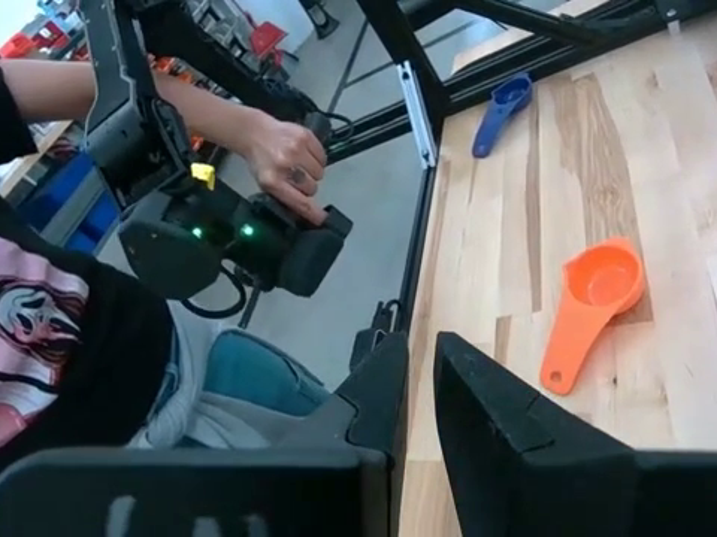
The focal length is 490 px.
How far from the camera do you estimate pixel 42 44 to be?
3449 millimetres

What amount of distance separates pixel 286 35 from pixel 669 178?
495.3 centimetres

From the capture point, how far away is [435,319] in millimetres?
512

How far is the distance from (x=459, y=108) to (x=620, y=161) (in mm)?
299

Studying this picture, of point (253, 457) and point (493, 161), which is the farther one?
point (493, 161)

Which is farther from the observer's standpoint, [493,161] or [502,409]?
[493,161]

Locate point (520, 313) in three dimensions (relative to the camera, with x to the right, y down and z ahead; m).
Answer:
(0.156, 0.044, 0.455)

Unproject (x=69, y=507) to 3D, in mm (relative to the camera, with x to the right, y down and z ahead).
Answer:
(-20, 17, 34)

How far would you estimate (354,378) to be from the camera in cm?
8.0

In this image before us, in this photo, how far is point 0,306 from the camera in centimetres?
45.8

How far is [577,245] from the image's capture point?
46.5 cm

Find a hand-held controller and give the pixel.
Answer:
(238,224)

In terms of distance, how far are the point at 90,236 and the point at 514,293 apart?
2782mm

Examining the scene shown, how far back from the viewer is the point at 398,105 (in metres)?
0.816

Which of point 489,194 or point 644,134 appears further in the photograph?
point 489,194

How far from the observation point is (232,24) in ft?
14.679

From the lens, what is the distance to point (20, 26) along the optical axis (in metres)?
3.516

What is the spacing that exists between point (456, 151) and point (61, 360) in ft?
1.772
